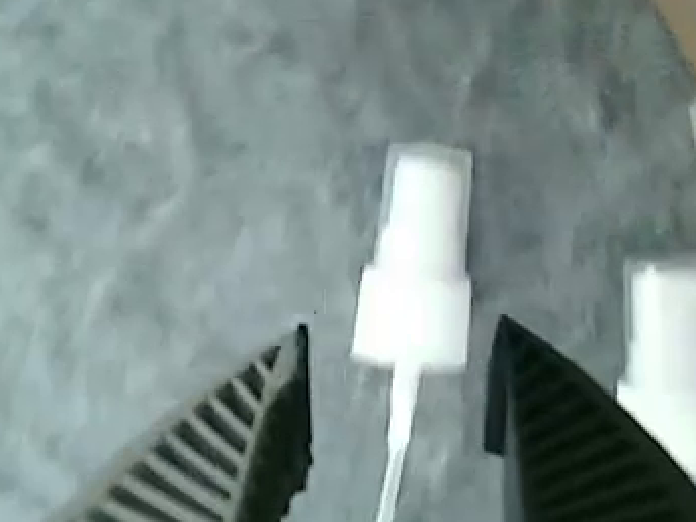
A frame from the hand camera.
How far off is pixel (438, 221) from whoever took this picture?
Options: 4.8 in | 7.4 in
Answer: 7.4 in
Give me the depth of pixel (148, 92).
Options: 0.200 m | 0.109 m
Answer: 0.200 m
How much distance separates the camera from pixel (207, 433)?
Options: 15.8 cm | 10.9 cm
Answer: 10.9 cm
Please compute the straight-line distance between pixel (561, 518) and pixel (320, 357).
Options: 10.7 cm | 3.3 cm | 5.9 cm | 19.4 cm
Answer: 10.7 cm
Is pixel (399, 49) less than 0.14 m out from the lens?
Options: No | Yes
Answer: No
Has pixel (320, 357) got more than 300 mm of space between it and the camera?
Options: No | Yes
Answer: No
